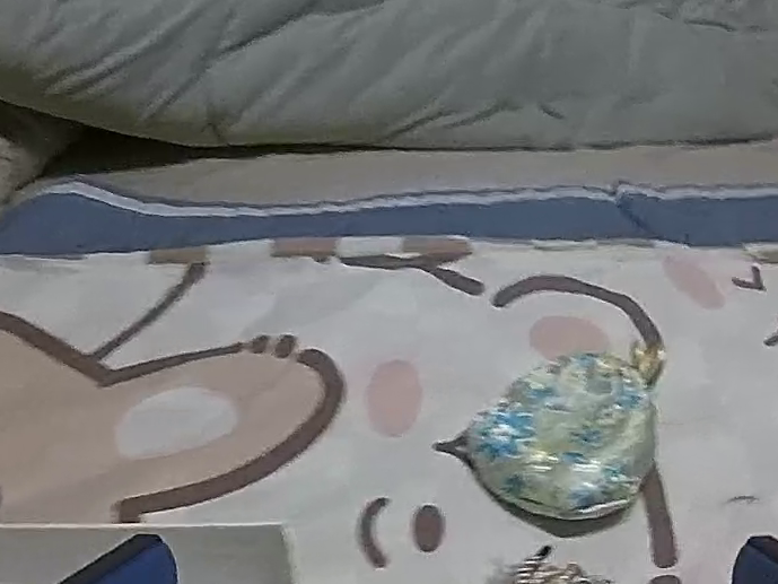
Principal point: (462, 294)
Operator: Relative to the camera, where is the blue-green pouch? Axes are x right, y up, z backward; units are centimetres.
Robot: (4.9, -4.7, -37.1)
